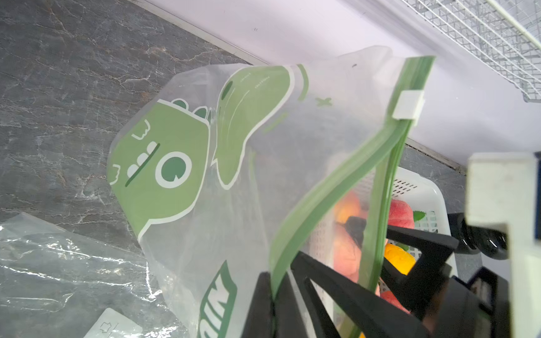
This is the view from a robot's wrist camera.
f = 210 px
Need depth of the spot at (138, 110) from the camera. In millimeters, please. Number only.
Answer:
330
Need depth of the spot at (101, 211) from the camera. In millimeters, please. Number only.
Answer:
280
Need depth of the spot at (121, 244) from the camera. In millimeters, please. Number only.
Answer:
279
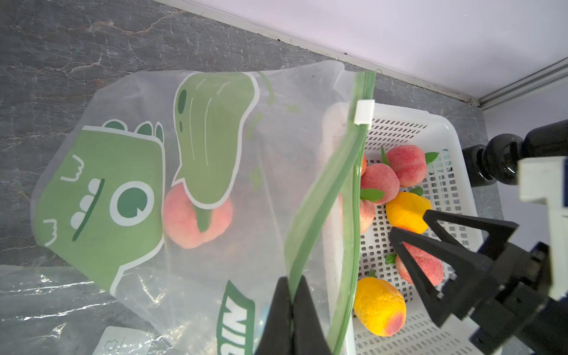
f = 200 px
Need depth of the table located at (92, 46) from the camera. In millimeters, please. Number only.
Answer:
283
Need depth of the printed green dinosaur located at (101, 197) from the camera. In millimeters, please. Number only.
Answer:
254
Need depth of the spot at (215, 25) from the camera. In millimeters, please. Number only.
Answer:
354
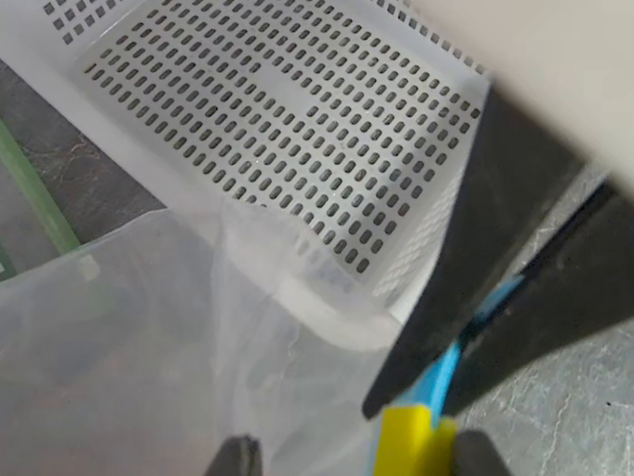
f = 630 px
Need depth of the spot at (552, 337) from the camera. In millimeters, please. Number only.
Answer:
100
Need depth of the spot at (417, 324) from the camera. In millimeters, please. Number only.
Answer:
110
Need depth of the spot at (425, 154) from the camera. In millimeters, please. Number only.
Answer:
451
